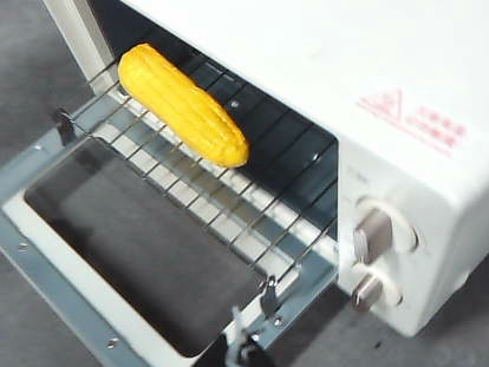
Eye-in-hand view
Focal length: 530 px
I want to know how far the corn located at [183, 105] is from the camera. 14.5 inches.
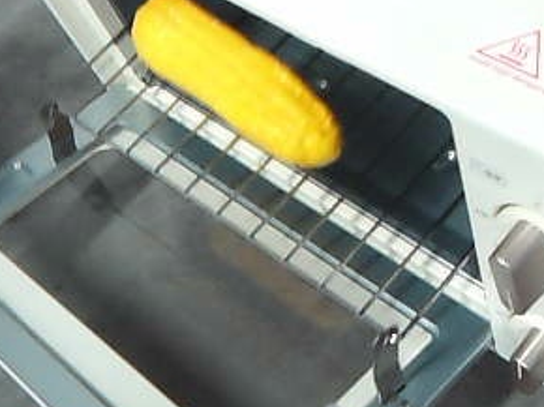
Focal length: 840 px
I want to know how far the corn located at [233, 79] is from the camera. 14.8 inches.
